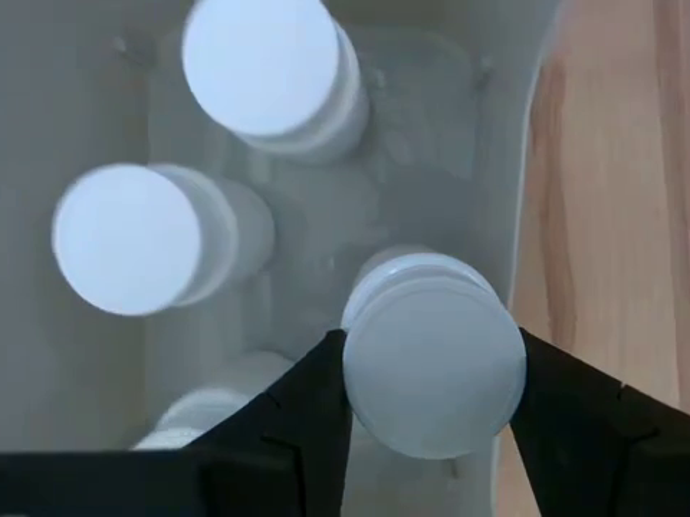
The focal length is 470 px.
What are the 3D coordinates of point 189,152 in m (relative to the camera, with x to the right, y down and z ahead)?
(-0.061, -0.041, 0.187)

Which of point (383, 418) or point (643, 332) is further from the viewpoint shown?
point (643, 332)

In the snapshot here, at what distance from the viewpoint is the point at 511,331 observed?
0.285 ft

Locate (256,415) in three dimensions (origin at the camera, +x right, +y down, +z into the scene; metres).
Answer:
(-0.012, 0.022, 0.067)

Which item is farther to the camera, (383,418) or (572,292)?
(572,292)

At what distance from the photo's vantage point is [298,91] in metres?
0.105

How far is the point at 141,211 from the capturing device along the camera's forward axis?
110 mm

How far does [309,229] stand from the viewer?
18.4 cm

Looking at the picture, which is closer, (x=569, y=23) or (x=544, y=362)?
(x=544, y=362)

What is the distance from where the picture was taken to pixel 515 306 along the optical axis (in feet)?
0.585

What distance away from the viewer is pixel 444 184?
176 mm

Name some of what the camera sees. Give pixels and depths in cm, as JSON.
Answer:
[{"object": "white pill bottle", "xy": [434, 352], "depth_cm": 8.9}]

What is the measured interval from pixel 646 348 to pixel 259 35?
176 mm

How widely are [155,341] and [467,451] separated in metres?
0.148

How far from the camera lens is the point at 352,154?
0.587 ft

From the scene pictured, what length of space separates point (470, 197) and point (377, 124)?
45 mm

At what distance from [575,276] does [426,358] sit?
0.114m

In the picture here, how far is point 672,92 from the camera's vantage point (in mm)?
164
